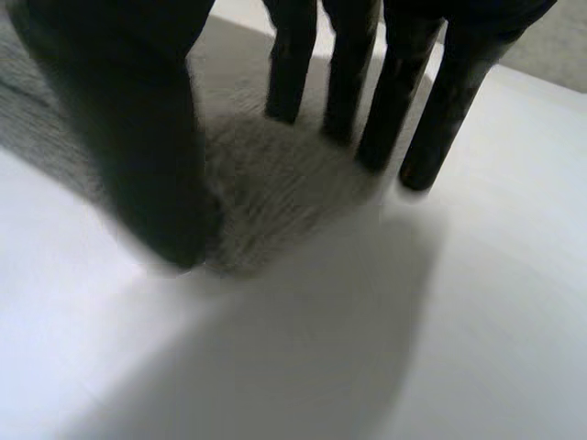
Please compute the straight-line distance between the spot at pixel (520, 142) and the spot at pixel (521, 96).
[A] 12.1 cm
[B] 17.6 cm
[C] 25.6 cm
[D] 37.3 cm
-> B
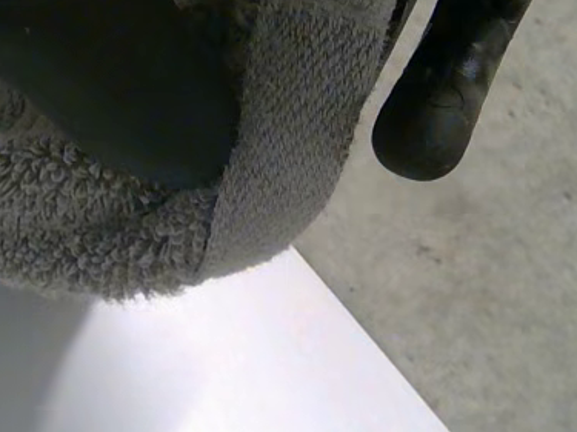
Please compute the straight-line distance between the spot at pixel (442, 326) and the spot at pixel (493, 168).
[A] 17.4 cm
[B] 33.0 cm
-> A
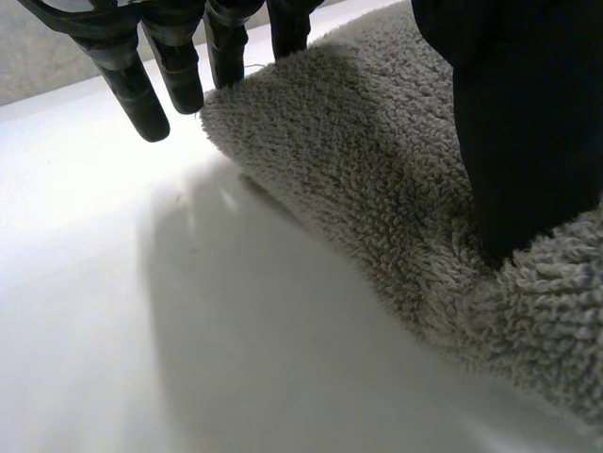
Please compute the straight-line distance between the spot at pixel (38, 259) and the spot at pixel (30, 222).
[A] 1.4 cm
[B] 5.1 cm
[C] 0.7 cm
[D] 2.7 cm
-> B
